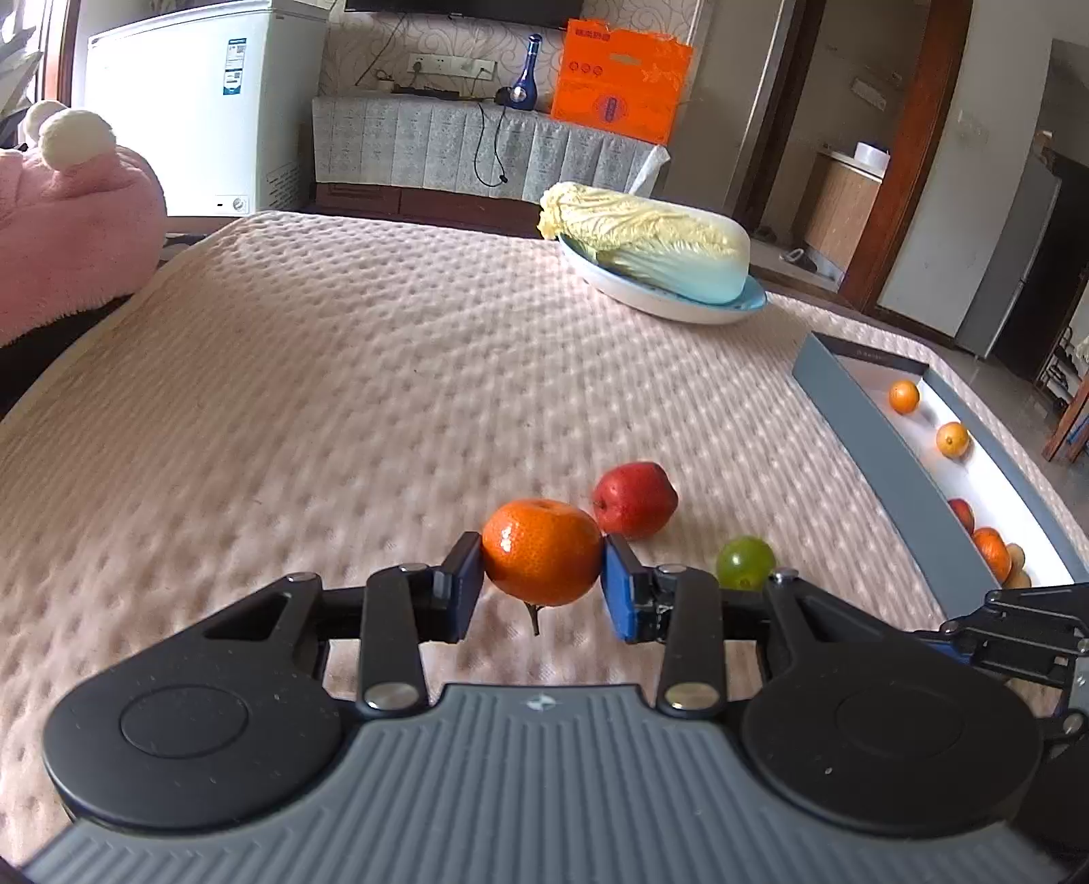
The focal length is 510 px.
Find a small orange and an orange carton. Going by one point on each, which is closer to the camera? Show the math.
Small orange: at (542, 547), depth ≈ 13.6 cm
Orange carton: at (621, 81), depth ≈ 134.9 cm
Depths: 13.6 < 134.9
Closer to the camera: small orange
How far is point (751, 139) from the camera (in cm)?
178.6
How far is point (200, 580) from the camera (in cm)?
15.3
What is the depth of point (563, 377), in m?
0.310
